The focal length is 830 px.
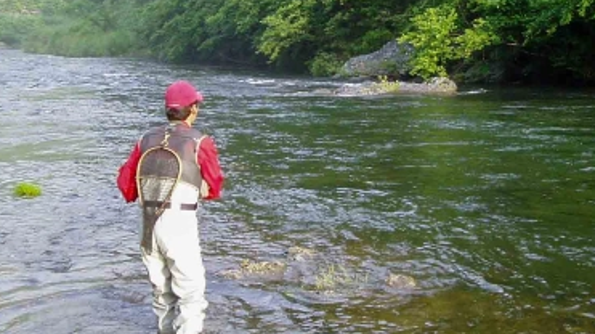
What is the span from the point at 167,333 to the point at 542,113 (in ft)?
45.8

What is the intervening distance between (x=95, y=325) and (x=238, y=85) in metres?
22.6

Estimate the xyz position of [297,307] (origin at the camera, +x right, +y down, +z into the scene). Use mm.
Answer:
(2, 1133, 6778)

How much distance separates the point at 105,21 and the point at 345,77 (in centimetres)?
4482

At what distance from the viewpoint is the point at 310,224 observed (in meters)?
9.46

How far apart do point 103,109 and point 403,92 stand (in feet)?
28.0

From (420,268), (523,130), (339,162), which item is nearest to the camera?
(420,268)

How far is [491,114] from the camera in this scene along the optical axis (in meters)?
18.3

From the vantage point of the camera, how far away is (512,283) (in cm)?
715

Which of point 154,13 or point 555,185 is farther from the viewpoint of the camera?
point 154,13

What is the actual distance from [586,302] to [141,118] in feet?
49.0

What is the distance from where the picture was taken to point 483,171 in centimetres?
1213

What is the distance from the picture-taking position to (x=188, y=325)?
611 centimetres

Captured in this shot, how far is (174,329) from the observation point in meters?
6.26

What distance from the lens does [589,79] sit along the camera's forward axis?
24.6 m

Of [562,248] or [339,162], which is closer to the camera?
[562,248]

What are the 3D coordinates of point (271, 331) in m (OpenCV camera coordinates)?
(-0.19, 1.23, 6.30)

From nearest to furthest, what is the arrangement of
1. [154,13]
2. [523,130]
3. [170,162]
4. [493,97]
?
[170,162], [523,130], [493,97], [154,13]

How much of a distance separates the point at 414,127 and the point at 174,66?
97.7 feet

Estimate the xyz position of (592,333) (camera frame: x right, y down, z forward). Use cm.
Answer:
(212, 119, 594)

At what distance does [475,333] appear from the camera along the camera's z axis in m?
6.06

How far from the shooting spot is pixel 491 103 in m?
20.6

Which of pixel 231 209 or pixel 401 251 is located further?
pixel 231 209
